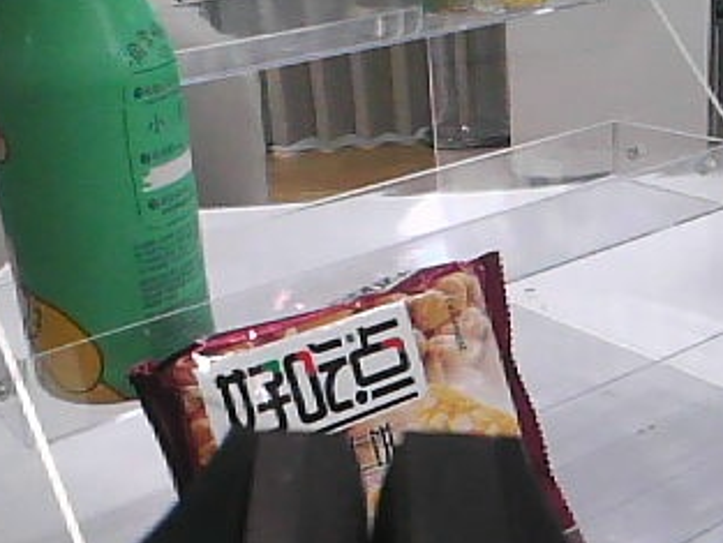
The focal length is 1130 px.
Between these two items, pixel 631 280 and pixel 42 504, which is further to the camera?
pixel 631 280

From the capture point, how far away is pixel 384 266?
0.422 m

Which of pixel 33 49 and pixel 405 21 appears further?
pixel 405 21

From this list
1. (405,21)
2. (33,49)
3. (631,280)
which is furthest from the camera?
(631,280)

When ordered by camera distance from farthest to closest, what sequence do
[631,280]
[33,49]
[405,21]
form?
[631,280] > [405,21] > [33,49]

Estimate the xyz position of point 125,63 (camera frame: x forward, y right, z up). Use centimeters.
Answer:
(36.0, -7.5, 6.6)

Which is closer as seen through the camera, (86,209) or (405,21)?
(86,209)

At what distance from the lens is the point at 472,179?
1.760ft

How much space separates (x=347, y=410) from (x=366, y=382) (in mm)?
12

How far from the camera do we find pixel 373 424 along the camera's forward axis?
1.253 feet

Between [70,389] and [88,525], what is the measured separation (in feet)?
0.490

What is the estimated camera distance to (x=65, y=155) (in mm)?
361

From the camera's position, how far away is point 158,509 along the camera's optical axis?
1.709ft

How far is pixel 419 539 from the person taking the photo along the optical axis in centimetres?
9.2

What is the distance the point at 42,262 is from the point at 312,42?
159 millimetres

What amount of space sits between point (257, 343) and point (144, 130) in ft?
0.256

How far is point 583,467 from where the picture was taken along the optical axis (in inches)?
20.34

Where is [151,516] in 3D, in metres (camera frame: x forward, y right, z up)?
(0.515, -0.095, -0.110)

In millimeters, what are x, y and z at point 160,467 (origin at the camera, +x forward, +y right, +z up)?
(559, -98, -96)

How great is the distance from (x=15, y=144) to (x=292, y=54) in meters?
0.145

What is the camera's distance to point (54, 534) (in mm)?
509

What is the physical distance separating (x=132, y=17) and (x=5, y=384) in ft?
0.410

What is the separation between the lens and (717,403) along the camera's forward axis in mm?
560
